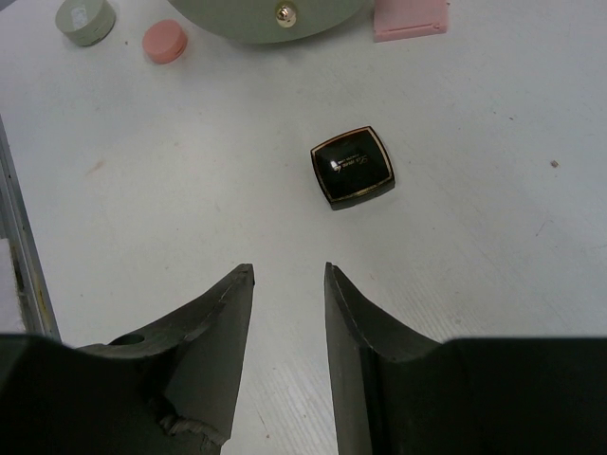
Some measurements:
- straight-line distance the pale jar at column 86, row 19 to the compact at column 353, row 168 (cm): 44
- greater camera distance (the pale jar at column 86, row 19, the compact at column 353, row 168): pale jar
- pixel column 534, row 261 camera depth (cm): 29
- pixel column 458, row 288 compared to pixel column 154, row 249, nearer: pixel column 458, row 288
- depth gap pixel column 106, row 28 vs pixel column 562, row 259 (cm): 22
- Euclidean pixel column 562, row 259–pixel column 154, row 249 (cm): 37
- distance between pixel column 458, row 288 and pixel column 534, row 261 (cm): 6
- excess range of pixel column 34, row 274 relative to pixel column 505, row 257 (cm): 12
